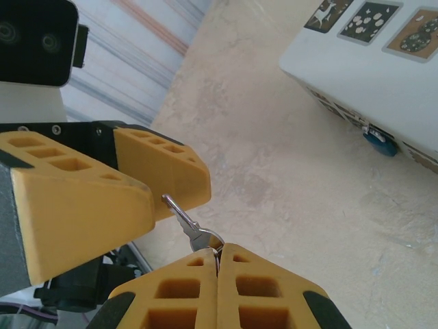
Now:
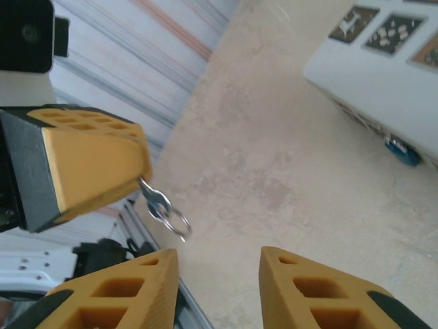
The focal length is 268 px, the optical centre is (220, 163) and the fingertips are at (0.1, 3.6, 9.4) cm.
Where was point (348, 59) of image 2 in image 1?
[325, 48]
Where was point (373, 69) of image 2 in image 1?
[349, 58]
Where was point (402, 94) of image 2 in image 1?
[379, 82]
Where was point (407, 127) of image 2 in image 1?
[386, 116]
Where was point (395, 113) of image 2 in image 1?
[373, 101]
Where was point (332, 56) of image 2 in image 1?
[308, 46]
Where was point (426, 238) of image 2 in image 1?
[405, 228]
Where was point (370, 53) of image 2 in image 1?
[346, 41]
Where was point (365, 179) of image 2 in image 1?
[344, 172]
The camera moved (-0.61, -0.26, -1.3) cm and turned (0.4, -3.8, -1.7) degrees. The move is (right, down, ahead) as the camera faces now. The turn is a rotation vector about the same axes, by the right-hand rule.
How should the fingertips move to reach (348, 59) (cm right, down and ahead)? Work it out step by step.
In image 1: (325, 48)
Lens distortion: small
Without the rotation = (325, 48) rotated by (-0.4, 3.8, 1.7) degrees = (349, 50)
Parallax in y = 50 - 59 = -9 px, too small to triangulate
Depth ≈ 25.6 cm
Right of the camera ≈ 12.4 cm
Down from the camera ≈ -10.1 cm
From the fingertips = (right, down, depth) - fingertips = (12.4, -10.1, 25.6) - (0.1, 3.6, 9.4) = (12.3, -13.7, 16.2) cm
Between the fingers? no
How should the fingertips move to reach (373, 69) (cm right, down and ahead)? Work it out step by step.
In image 1: (349, 58)
Lens distortion: small
Without the rotation = (349, 58) rotated by (-0.4, 3.8, 1.7) degrees = (374, 61)
Parallax in y = 61 - 69 = -8 px, too small to triangulate
Depth ≈ 23.1 cm
Right of the camera ≈ 13.4 cm
Down from the camera ≈ -8.2 cm
From the fingertips = (right, down, depth) - fingertips = (13.4, -8.2, 23.1) - (0.1, 3.6, 9.4) = (13.3, -11.8, 13.7) cm
Between the fingers? no
